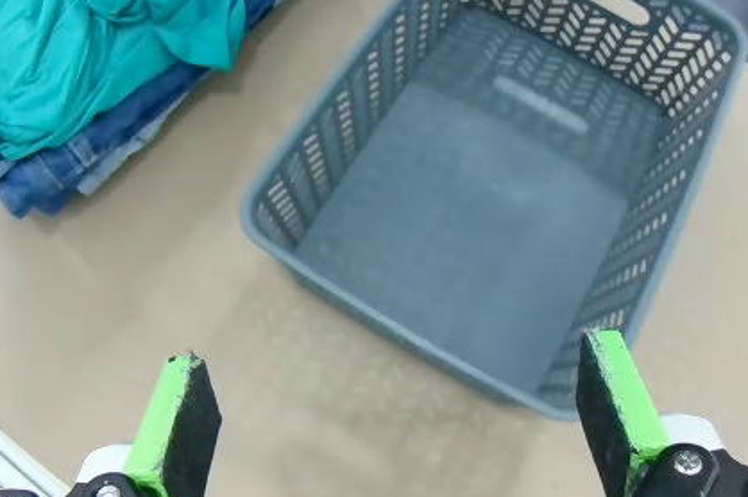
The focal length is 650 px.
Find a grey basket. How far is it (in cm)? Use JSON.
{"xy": [484, 188], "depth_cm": 49.0}
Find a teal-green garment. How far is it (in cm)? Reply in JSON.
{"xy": [77, 18], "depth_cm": 41.1}
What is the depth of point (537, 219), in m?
0.486
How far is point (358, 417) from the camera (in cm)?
42.9
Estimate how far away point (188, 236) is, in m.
0.463
